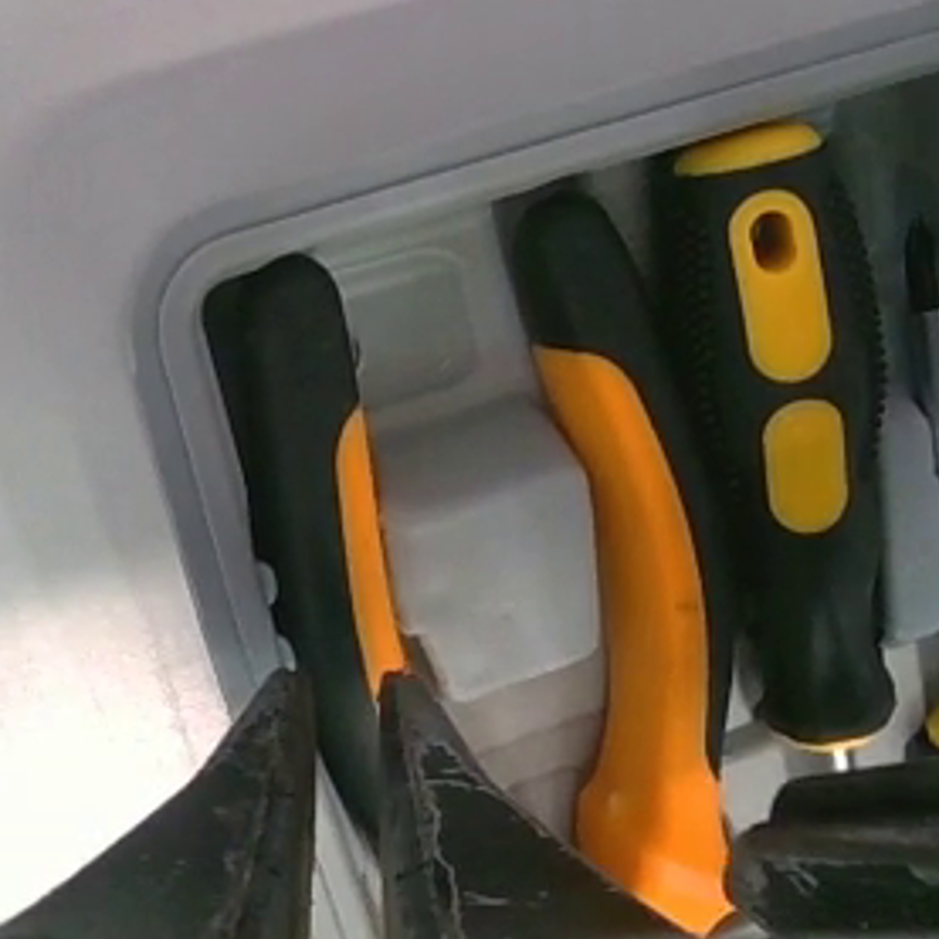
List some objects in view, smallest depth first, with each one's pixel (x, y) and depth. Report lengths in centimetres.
- black and yellow screwdriver: [771, 323]; 15.9 cm
- orange and black pliers: [649, 811]; 18.0 cm

